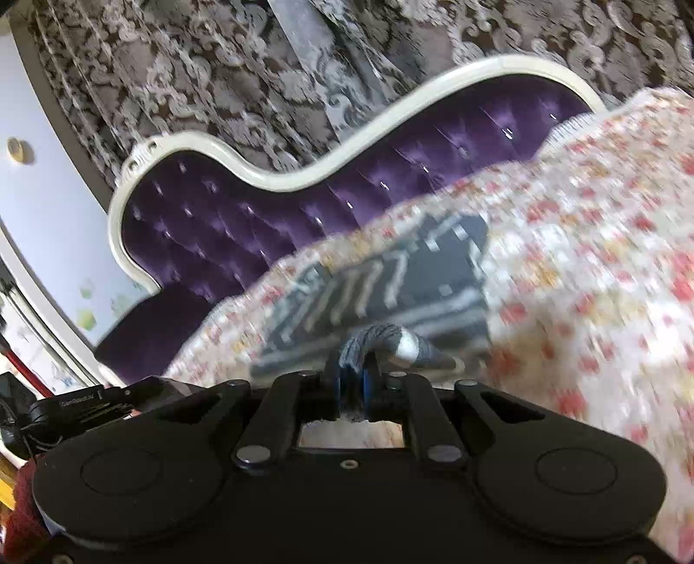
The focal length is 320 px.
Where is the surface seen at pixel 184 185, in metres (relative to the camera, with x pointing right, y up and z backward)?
(-0.443, 0.265, -0.750)

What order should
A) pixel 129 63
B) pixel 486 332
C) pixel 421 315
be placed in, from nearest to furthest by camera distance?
pixel 486 332, pixel 421 315, pixel 129 63

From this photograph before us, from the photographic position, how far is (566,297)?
23.3 centimetres

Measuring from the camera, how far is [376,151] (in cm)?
60.3

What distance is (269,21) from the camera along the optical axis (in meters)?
0.487

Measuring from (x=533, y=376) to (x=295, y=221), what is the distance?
2.136ft

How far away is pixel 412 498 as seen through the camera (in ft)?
0.150

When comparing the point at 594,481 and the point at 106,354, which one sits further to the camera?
the point at 106,354

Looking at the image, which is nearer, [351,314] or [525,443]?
[525,443]

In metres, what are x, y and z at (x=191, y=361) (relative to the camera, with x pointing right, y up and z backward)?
(-0.342, -0.162, -0.617)

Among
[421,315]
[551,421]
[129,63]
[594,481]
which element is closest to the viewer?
[594,481]

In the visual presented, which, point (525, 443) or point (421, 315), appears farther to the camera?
point (421, 315)

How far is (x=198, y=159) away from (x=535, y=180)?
0.775m

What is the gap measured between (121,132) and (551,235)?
1090 millimetres

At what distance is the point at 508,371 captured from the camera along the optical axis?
8.37 inches

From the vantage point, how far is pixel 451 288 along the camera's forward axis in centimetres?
32.2

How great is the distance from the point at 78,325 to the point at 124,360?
0.272 meters

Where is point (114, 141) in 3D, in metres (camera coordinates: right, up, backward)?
(-0.739, 0.447, -0.733)

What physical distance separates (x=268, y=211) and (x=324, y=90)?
0.326 meters

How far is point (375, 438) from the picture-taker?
0.228 metres

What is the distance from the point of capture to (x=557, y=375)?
0.622 feet

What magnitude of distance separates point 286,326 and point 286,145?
0.462 m

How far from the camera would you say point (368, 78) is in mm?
539
